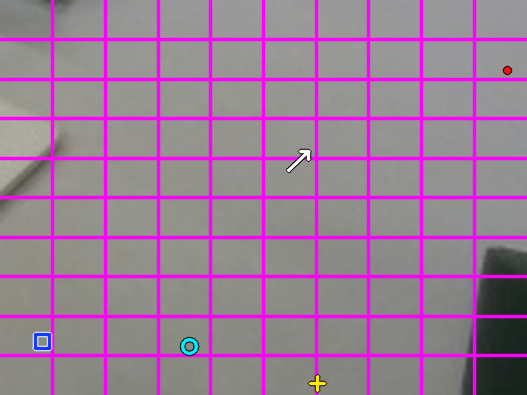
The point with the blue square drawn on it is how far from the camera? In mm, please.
181 mm

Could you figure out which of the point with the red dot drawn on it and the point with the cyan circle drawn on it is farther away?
the point with the red dot drawn on it

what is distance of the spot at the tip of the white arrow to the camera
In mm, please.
222 mm

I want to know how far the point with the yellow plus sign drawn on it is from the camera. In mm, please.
176 mm

